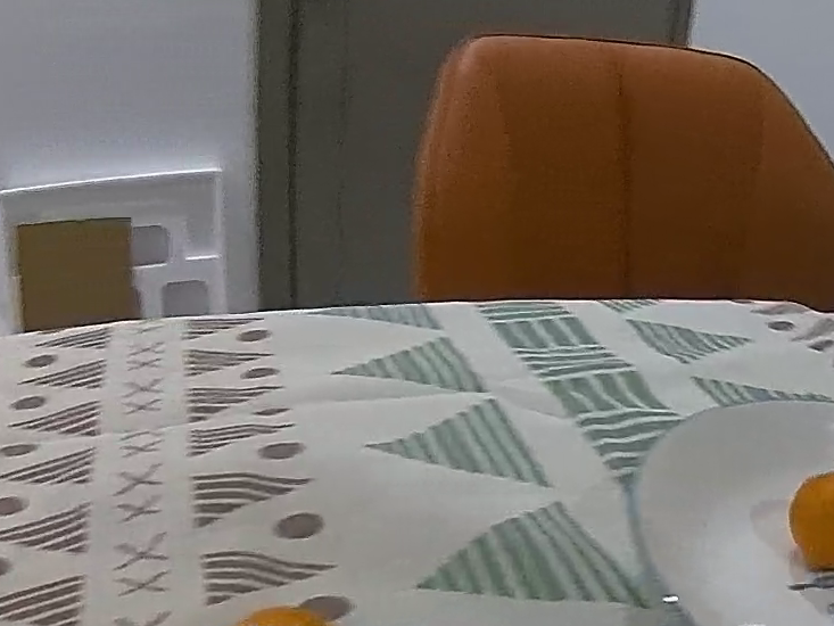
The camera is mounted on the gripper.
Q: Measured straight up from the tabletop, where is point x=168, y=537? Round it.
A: Its height is 0.00m.
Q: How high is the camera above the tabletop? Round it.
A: It's 0.19m up.
